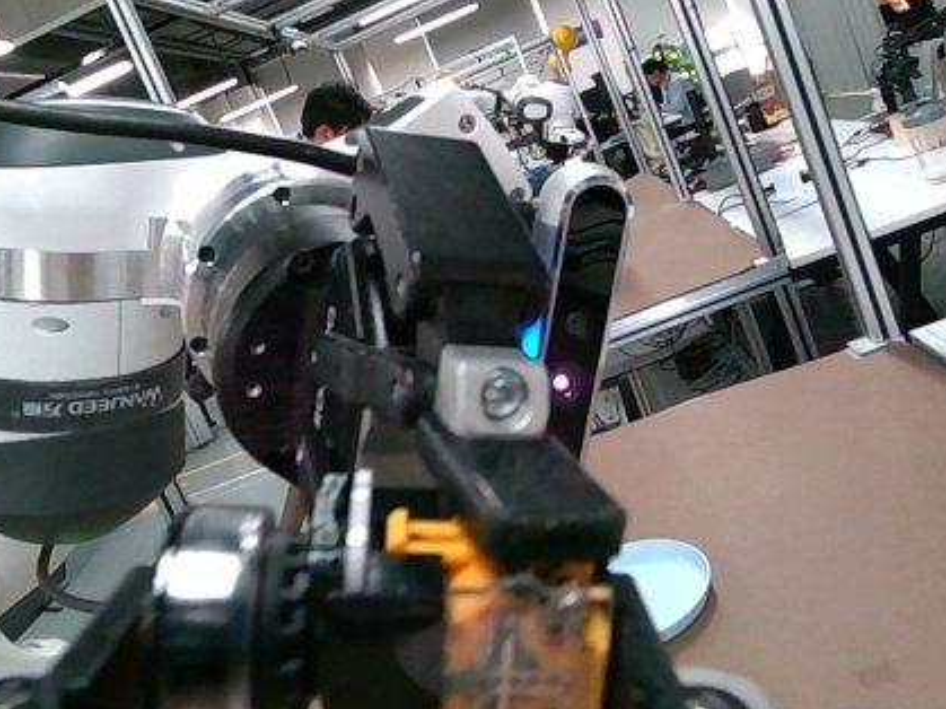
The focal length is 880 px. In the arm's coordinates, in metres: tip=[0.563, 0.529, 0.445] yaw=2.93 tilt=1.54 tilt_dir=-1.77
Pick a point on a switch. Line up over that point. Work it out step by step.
Switch: at (509, 655)
Spot straight below the gripper: below the image
Offset right in the image ≈ 0.024 m
Offset up in the image ≈ -0.043 m, ignoring height (the point only appears above the landing spot because of the viewpoint)
Image right, in the arm's axes = (cos(yaw), sin(yaw)) = (cos(2.93), sin(2.93)) = (-0.978, 0.210)
Image up, in the arm's axes = (-sin(yaw), cos(yaw)) = (-0.210, -0.978)
Move = offset right · image right + offset up · image up = 0.024 · (-0.978, 0.210) + (-0.043) · (-0.210, -0.978) = (-0.014, 0.047) m
Goal = tip + move = (0.563, 0.529) + (-0.014, 0.047) = (0.549, 0.576) m
Length of the move = √((-0.014)² + 0.047²) = 0.049 m
Lined up already (within 0.02 m)? 0.049 ≥ 0.02, so no
